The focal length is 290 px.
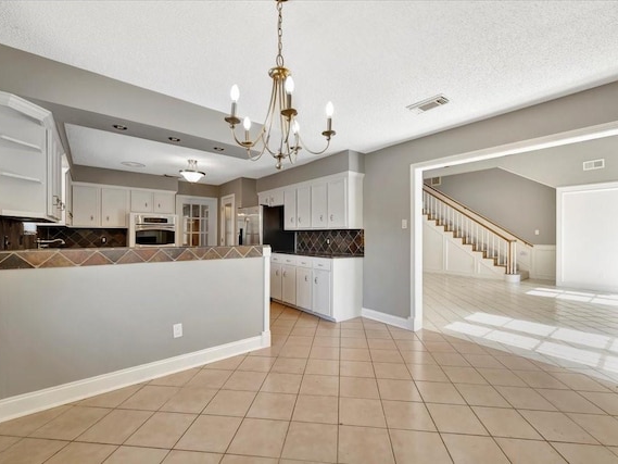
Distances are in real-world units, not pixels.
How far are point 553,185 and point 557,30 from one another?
6.19 m

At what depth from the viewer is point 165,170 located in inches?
214

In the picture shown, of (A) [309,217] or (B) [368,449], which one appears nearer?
(B) [368,449]

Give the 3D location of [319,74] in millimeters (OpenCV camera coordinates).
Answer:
(84, -1204, 2218)

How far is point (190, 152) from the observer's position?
425 centimetres

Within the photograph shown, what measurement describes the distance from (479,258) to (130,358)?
25.4 ft

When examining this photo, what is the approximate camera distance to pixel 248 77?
2.27m

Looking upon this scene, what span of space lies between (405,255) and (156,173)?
4.89 m

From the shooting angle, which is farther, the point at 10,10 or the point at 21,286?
the point at 21,286

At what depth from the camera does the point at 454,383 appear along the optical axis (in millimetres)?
2347

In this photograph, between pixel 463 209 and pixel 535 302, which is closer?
pixel 535 302

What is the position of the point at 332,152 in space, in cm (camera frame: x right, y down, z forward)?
(35, -117, 428)

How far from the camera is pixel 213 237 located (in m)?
7.06

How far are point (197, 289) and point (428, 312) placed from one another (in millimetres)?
3455

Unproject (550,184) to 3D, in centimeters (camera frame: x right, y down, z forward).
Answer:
(547, -108, 649)

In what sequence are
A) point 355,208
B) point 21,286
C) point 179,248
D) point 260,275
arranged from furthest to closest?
point 355,208 → point 260,275 → point 179,248 → point 21,286

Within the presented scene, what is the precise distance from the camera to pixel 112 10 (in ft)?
5.30

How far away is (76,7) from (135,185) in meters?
4.57

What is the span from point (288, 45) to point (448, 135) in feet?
7.44

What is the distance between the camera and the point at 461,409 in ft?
6.52

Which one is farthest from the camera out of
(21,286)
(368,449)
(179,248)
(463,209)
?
(463,209)

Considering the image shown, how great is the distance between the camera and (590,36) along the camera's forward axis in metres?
1.76

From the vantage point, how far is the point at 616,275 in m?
5.55
